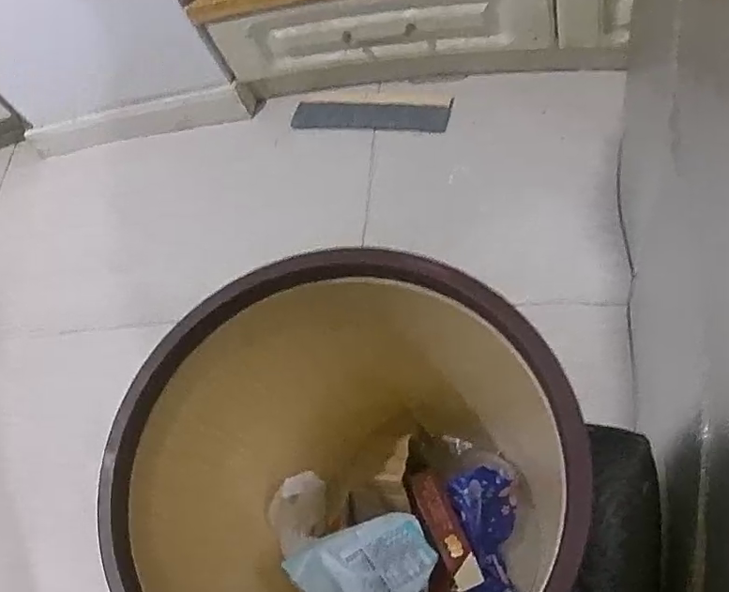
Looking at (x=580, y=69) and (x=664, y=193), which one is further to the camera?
(x=580, y=69)

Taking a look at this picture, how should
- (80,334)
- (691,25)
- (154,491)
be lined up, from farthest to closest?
(80,334) → (691,25) → (154,491)

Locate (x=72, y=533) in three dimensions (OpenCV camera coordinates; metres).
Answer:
(-0.431, 0.324, 0.913)

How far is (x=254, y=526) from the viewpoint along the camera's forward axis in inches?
17.88

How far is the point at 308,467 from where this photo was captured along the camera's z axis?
0.489m

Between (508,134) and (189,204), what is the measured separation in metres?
0.500

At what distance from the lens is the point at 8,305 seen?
1139mm

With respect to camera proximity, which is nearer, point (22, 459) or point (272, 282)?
point (272, 282)

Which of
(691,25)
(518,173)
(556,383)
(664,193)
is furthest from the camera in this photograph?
(518,173)

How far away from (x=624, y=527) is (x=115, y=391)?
2.483 feet

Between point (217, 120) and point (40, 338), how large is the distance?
0.462 metres

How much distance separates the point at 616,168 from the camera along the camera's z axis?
91.9cm

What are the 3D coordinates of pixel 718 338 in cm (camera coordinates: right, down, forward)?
(19.6, 1.7, 35.6)

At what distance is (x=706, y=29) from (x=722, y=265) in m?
0.146

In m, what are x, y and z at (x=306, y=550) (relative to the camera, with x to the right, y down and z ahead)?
(-0.039, 0.163, 0.431)

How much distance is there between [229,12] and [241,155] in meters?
0.246

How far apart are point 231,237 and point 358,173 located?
0.212 meters

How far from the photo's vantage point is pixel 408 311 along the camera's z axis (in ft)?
1.258

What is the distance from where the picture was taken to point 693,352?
16.76 inches

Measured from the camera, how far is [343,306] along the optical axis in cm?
39.4

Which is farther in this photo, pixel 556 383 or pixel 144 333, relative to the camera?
pixel 144 333

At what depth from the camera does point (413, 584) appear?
1.382ft

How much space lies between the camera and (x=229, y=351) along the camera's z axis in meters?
0.395
